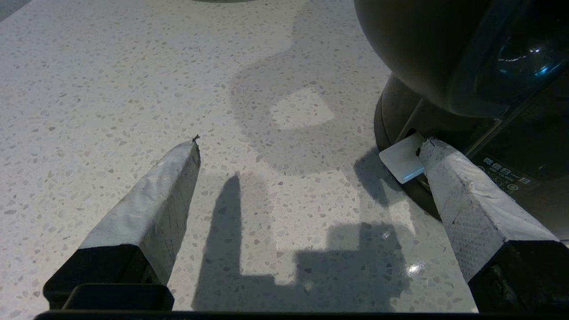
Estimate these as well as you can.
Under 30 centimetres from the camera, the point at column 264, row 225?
yes

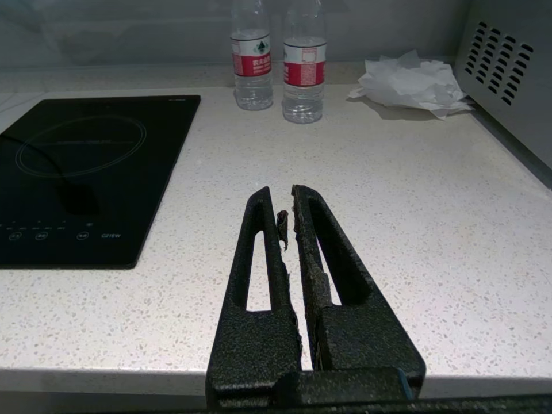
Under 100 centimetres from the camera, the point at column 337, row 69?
yes

